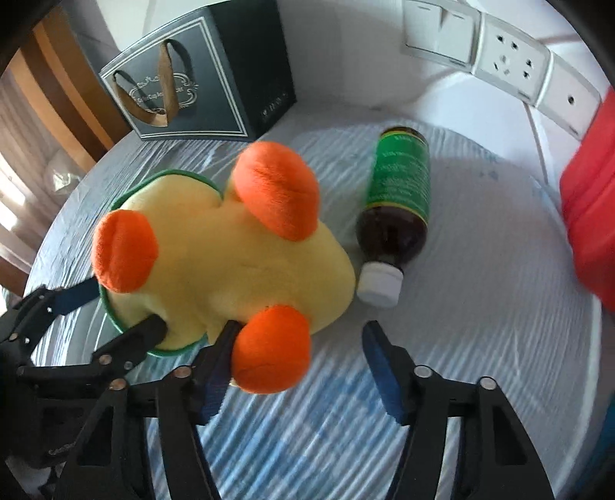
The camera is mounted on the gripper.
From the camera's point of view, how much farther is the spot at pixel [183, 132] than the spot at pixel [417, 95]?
approx. 6.3 cm
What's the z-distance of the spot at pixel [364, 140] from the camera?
approx. 24.0 cm
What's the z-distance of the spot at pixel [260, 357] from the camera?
approx. 8.9 cm
